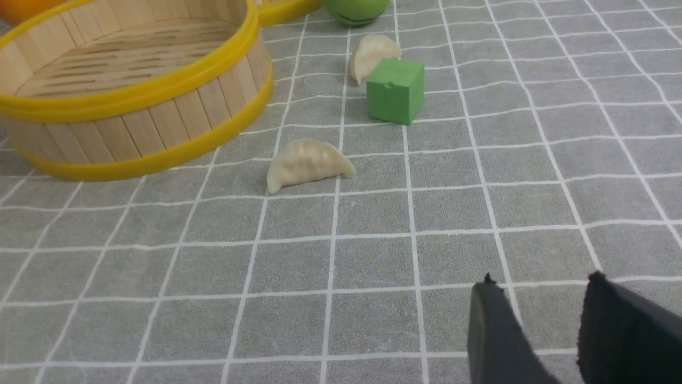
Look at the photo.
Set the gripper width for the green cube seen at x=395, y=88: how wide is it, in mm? 44 millimeters.
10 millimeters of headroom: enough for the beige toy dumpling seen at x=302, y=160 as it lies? No.
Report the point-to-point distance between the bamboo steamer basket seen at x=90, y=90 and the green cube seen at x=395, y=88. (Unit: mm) 259 millimeters.
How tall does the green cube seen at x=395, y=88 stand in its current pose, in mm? 34 millimeters.
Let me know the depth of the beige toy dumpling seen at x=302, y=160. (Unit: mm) 324 millimeters.
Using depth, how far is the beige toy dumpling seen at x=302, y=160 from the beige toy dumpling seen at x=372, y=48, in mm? 157 millimeters.
